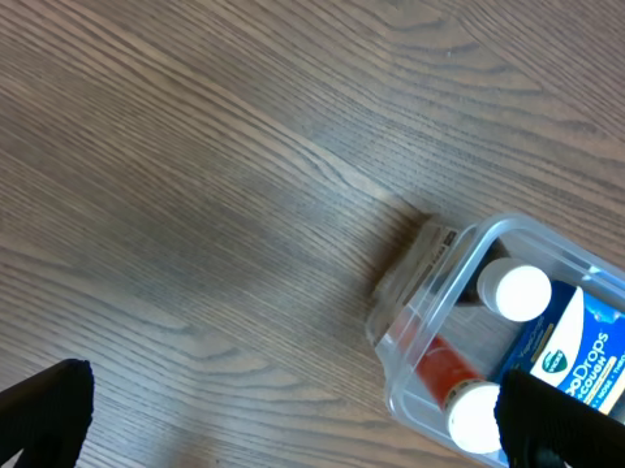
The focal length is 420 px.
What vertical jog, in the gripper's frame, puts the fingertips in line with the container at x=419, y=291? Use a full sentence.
The up/down offset of the container at x=419, y=291 from the tool axis, in the gripper's frame, is 3 inches down.

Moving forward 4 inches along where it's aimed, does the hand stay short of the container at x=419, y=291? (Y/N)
Y.

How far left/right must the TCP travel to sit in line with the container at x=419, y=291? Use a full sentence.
Compared with the fingertips, the container at x=419, y=291 sits off to the side by 3 inches to the right.

